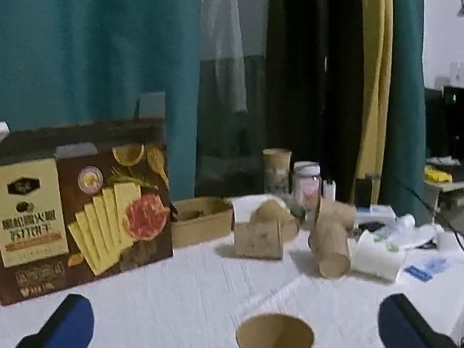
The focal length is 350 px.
Query: Suppose the tan paper cup @ (x=274, y=343) gets carried past the white cup @ (x=372, y=259) to its far side. Would it go right or left across the image?
Result: right
Query: If the tan paper cup @ (x=274, y=343) is nudged a bit to the left in the camera view, does the horizontal gap between it and the white cup @ (x=372, y=259) shrink?
Result: no
Query: If both were the same real size, which would look bigger in the photo: the tan paper cup @ (x=274, y=343) or the brown paper cup @ (x=327, y=241)?
Result: the tan paper cup
Query: If a portrait-mode effect kept the foreground crisp and blurred the background, which of the tan paper cup @ (x=274, y=343) or the white cup @ (x=372, y=259) would end up sharper?
Result: the tan paper cup
Query: Going by the picture, should the brown paper cup @ (x=327, y=241) be shifted right or left to make it more off-centre?
Result: right
